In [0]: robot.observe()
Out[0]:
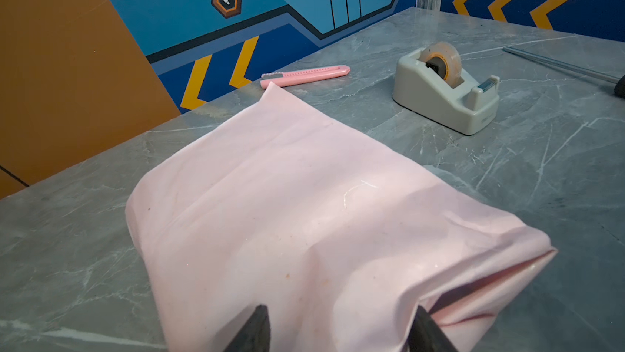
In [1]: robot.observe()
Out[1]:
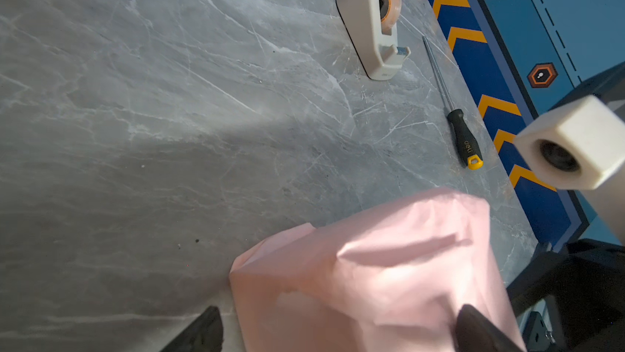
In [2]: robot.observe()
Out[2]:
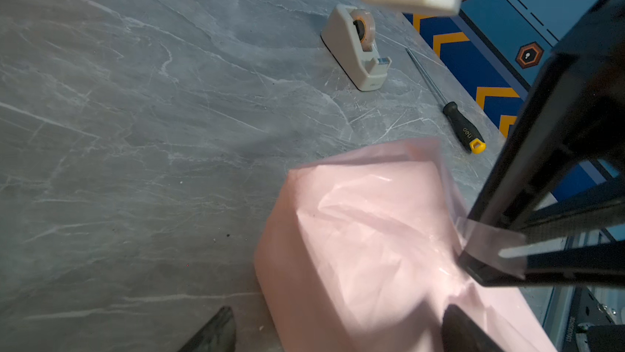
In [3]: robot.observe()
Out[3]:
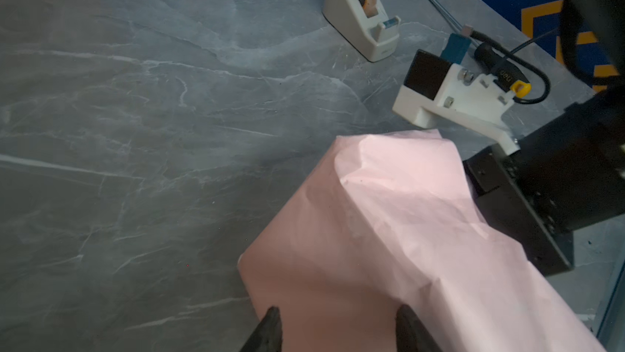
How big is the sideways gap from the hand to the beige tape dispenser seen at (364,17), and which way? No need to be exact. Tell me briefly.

Best guess: 0.04m to the right.

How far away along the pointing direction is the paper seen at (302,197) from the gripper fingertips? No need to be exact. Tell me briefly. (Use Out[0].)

Estimated 0.06m.

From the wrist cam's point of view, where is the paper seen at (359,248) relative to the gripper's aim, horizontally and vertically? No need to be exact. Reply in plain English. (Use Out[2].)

0.01m to the right and 0.02m up in the gripper's own frame.

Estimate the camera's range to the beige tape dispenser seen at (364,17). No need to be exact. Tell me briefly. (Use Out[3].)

The beige tape dispenser seen at (364,17) sits about 0.33m away.

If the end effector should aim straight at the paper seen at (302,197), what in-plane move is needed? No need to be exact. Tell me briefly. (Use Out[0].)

0.02m to the left and 0.02m up, roughly.

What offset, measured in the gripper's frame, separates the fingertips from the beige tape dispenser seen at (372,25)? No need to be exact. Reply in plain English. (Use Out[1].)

0.04m to the right, 0.11m up and 0.29m forward, relative to the hand.

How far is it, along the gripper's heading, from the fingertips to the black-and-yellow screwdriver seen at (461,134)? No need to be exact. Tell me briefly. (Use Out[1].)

Approximately 0.33m.

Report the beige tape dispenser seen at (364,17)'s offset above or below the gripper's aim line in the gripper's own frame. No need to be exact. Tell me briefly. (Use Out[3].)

That's 0.12m up, gripper frame.

